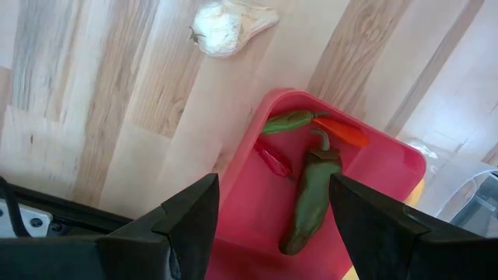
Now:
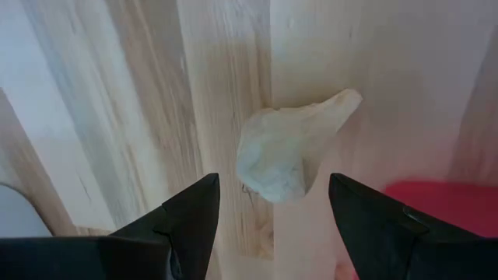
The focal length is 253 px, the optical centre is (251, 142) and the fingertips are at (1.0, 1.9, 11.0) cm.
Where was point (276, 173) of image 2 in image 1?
[226, 22]
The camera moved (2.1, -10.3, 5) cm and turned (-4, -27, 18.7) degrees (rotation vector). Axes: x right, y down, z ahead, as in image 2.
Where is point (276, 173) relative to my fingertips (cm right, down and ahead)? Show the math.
Match in image 1: (226, 22)
Lens distortion: small
With the camera's turn undone = (226, 22) rotated by (4, 27, -18.7) degrees = (304, -9)
Shift in y = -9 - 173 = -182 px
Pixels from centre = -9 - 142 = -151 px
Depth = (focal length · move down - pixels from centre · move ahead) / shift = (253 · (-10.3) - (-151) · 5) / (-182) = (-2605.9 - (-755)) / (-182) = -1850.9 / (-182) = 10.2 cm
Right of the camera = (x - centre x) · depth / focal length = (276 - 251) · 10.2 / 253 = 1.0 cm
Down from the camera = (y - centre y) · depth / focal length = (173 - 142) · 10.2 / 253 = 1.2 cm
Offset = (right, down, depth) - fingertips = (1.0, 1.2, 10.2) - (1.0, 1.9, 11.0) = (0.0, -0.7, -0.8) cm
Is that point where the fingertips would close? yes
